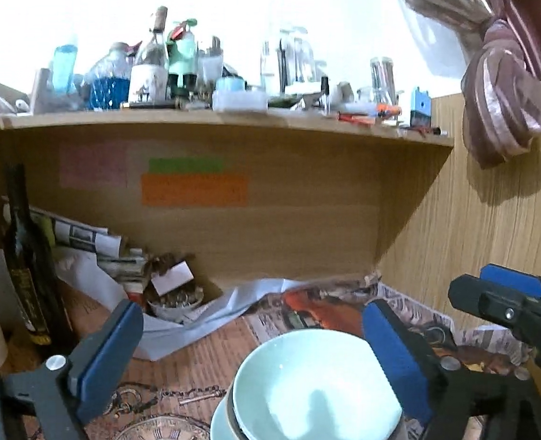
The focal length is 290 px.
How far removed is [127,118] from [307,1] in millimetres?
528

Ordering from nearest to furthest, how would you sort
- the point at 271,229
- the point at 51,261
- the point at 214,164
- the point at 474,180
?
the point at 51,261 → the point at 474,180 → the point at 214,164 → the point at 271,229

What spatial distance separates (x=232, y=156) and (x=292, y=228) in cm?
19.3

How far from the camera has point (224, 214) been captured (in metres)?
0.562

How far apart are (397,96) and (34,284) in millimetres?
706

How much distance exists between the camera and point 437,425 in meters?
0.046

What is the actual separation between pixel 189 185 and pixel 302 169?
9.04 inches

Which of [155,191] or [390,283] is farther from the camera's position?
[390,283]

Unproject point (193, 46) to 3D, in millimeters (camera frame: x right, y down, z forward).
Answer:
(-123, -289, 406)

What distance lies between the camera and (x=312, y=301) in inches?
23.68

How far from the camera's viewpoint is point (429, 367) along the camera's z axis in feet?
0.221

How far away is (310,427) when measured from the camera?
0.699 feet

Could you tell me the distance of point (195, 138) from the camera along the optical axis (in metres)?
0.510

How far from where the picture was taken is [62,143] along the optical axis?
17.34 inches

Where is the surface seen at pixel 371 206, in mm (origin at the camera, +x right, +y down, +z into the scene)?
(237, -31, 648)

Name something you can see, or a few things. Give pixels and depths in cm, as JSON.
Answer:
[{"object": "pale green bowl", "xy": [317, 407], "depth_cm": 23.3}, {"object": "cluttered shelf", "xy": [216, 120], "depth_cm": 31.7}, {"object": "small box", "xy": [174, 277], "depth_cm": 48.0}, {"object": "dark bottle", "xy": [30, 266], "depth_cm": 26.7}]

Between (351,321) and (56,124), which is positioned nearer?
(56,124)

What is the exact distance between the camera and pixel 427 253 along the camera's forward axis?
50.2 cm
